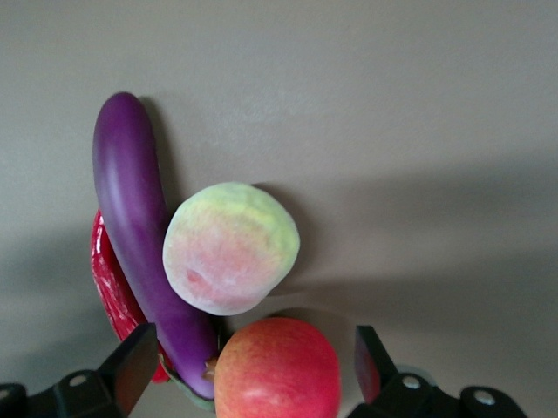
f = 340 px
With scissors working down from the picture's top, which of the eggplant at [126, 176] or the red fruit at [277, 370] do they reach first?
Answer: the eggplant
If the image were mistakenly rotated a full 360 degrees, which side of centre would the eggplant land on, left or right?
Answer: left
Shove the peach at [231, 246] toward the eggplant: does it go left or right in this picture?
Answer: left
